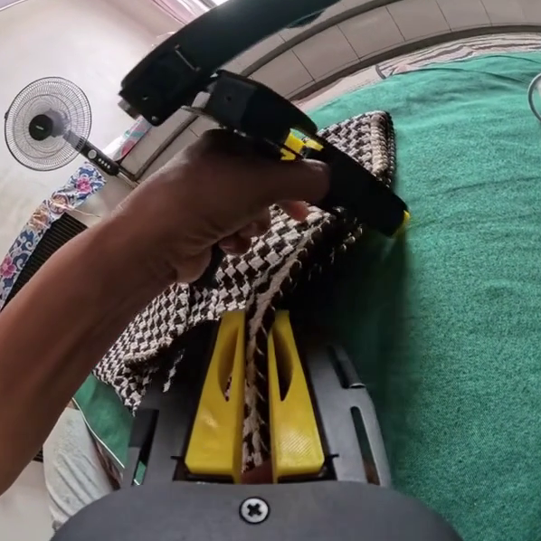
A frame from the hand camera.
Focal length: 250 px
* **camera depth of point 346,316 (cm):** 25
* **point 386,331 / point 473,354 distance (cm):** 8
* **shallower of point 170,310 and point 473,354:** point 473,354
